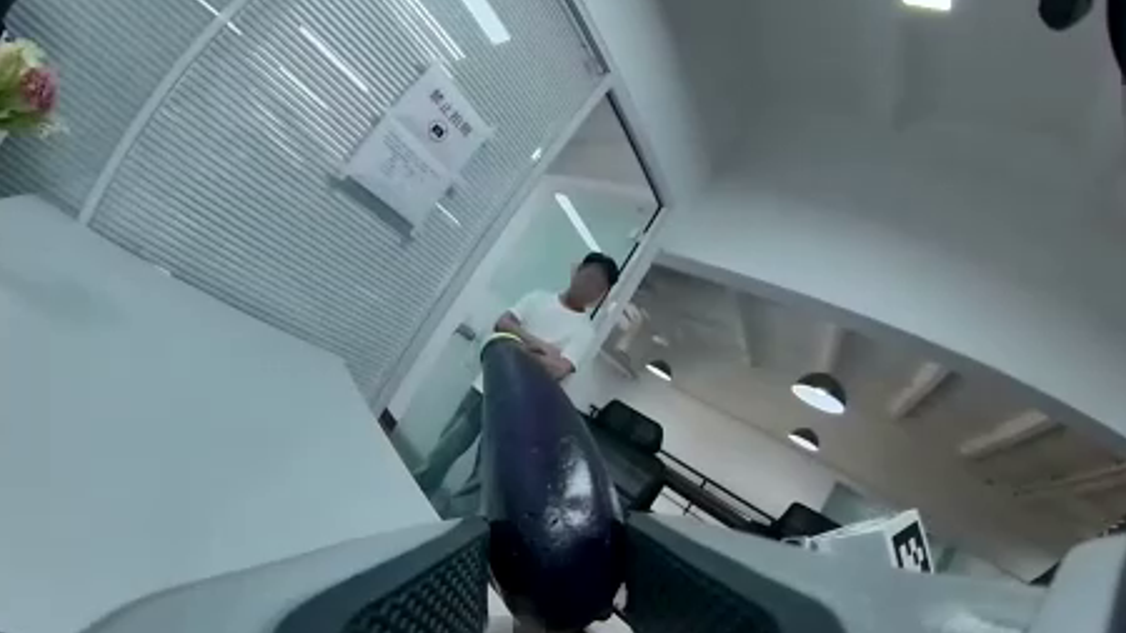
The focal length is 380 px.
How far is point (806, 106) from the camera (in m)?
2.181
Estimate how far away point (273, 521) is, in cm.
37.1
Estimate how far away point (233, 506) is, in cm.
34.3
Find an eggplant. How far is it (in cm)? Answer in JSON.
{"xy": [549, 461], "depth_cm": 10.7}
